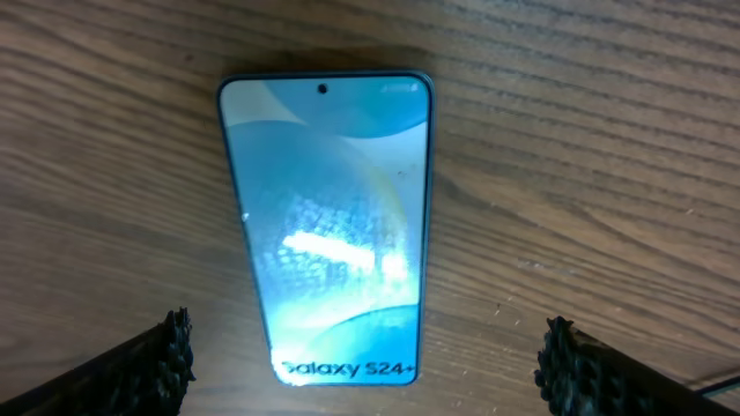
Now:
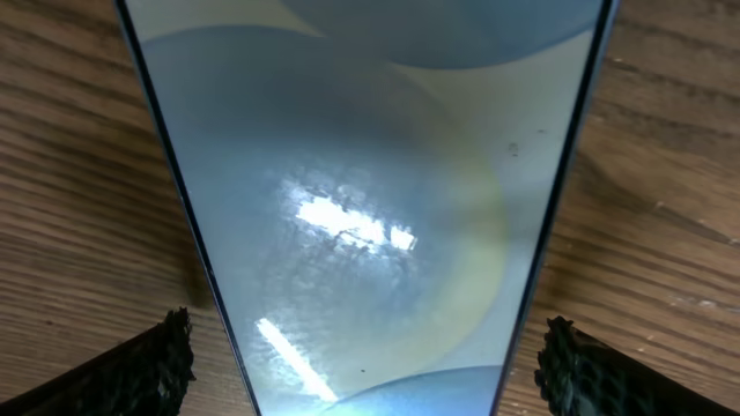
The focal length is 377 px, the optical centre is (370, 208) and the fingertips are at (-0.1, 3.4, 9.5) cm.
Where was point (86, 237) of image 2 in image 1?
[178, 225]
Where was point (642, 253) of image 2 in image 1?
[491, 233]
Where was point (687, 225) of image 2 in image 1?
[511, 216]
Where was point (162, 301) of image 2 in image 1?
[216, 266]
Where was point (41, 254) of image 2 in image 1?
[150, 236]
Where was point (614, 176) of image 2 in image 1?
[464, 189]
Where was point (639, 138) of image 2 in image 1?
[472, 168]
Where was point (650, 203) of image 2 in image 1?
[487, 204]
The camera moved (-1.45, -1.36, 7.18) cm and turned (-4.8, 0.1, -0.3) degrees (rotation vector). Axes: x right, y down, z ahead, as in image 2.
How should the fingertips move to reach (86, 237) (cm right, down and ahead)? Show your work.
Same point in image 1: (178, 225)
Lens distortion: small
With the camera's turn undone = (178, 225) rotated by (4.8, -0.1, 0.3) degrees = (177, 192)
Shift in x = 177 − 86 = 91 px
Pixels from centre = 177 − 370 = -193 px
Depth = (focal length × move right − pixels from centre × move ahead) / shift = (377 × (-1.45) − (-193) × 7.18) / 91 = (-546.65 − (-1385.74)) / 91 = 839.09 / 91 = 9.2 cm
Right of the camera = (x − centre x) × depth / focal length = (86 − 370) × 9.2 / 377 = -6.9 cm
Down from the camera = (y − centre y) × depth / focal length = (237 − 208) × 9.2 / 377 = 0.7 cm
Offset = (right, down, depth) − fingertips = (-6.9, 0.7, 9.2) − (-0.1, 3.4, 9.5) = (-6.8, -2.7, -0.3) cm
Between the fingers? no
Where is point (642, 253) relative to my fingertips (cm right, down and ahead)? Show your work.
Same point in image 1: (491, 233)
Lens distortion: small
With the camera's turn undone = (491, 233) rotated by (4.8, -0.1, 0.3) degrees = (490, 202)
Shift in x = 490 − 642 = -152 px
Pixels from centre = 490 − 370 = 120 px
Depth = (focal length × move right − pixels from centre × move ahead) / shift = (377 × (-1.45) − 120 × 7.18) / (-152) = (-546.65 − 861.6) / (-152) = -1408.25 / (-152) = 9.3 cm
Right of the camera = (x − centre x) × depth / focal length = (642 − 370) × 9.3 / 377 = 6.7 cm
Down from the camera = (y − centre y) × depth / focal length = (253 − 208) × 9.3 / 377 = 1.1 cm
Offset = (right, down, depth) − fingertips = (6.7, 1.1, 9.3) − (-0.1, 3.4, 9.5) = (6.8, -2.3, -0.2) cm
Between the fingers? no
